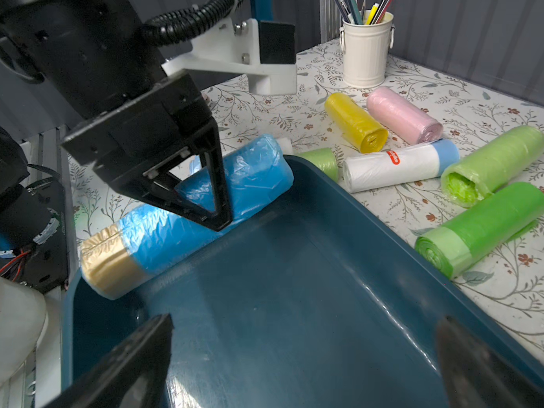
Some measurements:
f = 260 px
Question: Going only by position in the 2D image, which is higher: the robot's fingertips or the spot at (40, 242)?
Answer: The spot at (40, 242).

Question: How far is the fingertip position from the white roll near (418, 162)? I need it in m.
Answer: 0.293 m.

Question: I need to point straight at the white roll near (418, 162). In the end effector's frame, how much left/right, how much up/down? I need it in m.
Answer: Right by 0.142 m, down by 0.045 m.

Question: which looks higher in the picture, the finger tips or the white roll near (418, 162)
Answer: The white roll near (418, 162).

